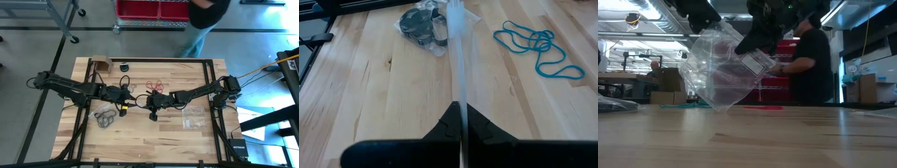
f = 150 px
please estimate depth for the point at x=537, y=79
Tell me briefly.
Depth: 0.252 m.

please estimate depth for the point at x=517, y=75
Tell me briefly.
Depth: 0.261 m.

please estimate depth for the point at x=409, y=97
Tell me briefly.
Depth: 0.262 m.

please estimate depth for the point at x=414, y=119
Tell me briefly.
Depth: 0.240 m.

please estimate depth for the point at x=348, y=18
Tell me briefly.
Depth: 0.419 m.

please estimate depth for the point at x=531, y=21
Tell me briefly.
Depth: 0.328 m.

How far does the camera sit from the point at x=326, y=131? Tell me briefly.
About 0.247 m from the camera.

